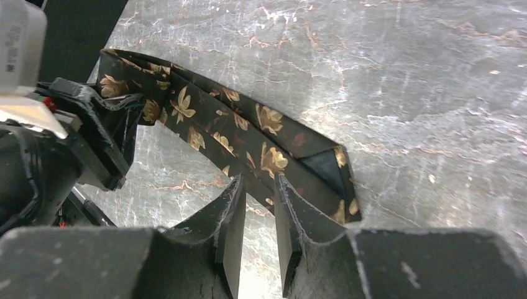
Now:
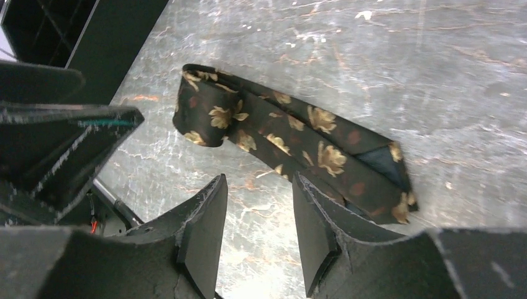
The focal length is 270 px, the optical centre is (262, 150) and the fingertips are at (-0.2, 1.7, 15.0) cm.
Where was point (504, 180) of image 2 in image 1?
[495, 172]
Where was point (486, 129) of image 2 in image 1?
[473, 113]
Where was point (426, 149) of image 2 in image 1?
[406, 138]
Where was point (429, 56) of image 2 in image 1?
[409, 32]
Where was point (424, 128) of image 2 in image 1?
[405, 114]
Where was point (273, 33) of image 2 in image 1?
[242, 14]
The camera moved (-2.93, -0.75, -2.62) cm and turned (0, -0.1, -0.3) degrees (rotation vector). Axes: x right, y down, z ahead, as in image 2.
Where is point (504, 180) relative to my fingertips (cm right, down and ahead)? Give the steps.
Same point in image 1: (495, 172)
Lens distortion: small
With the camera's turn undone = (495, 172) rotated by (0, 0.1, 0.3) degrees = (496, 173)
Shift in x = 496 − 504 = -8 px, too small to triangulate
Depth ≈ 18.9 cm
Right of the camera ≈ 17.2 cm
Down from the camera ≈ 2.2 cm
Offset = (right, down, depth) − fingertips = (17.2, 2.2, 18.9) − (-0.2, 1.7, 15.0) = (17.4, 0.5, 3.9) cm
Between the fingers? no
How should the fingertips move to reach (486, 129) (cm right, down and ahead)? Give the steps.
Same point in image 1: (473, 113)
Lens distortion: small
With the camera's turn undone = (473, 113) rotated by (0, 0.1, 0.3) degrees = (474, 114)
Shift in y = 114 − 129 = -15 px
Pixels from centre = 114 − 150 = -36 px
Depth = (focal length × move down − pixels from centre × move ahead) ÷ shift = (270 × (-0.75) − (-36) × (-2.62)) ÷ (-15) = (-202.5 − 94.32) ÷ (-15) = -296.82 ÷ (-15) = 19.8 cm
Right of the camera ≈ 16.7 cm
Down from the camera ≈ -1.5 cm
Offset = (right, down, depth) − fingertips = (16.7, -1.5, 19.8) − (-0.2, 1.7, 15.0) = (16.9, -3.2, 4.8) cm
Between the fingers? no
